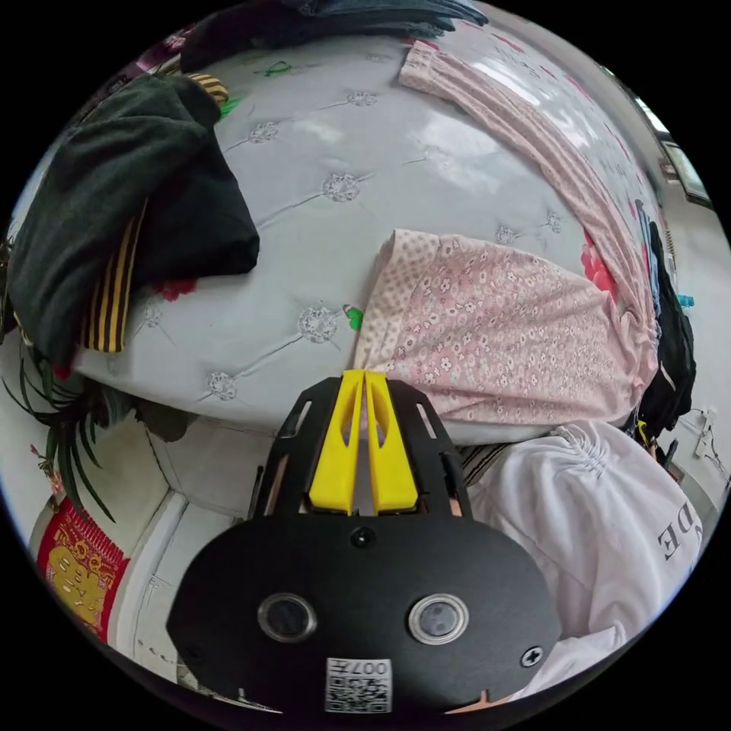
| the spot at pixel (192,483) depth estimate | 45 in |
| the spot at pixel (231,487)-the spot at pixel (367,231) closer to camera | The spot at pixel (367,231) |
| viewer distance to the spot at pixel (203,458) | 44 in |
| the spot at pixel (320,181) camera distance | 6 in |
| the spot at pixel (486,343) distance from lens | 9 in |
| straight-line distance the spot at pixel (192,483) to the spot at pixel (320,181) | 76 in |
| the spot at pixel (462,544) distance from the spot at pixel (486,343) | 9 in |
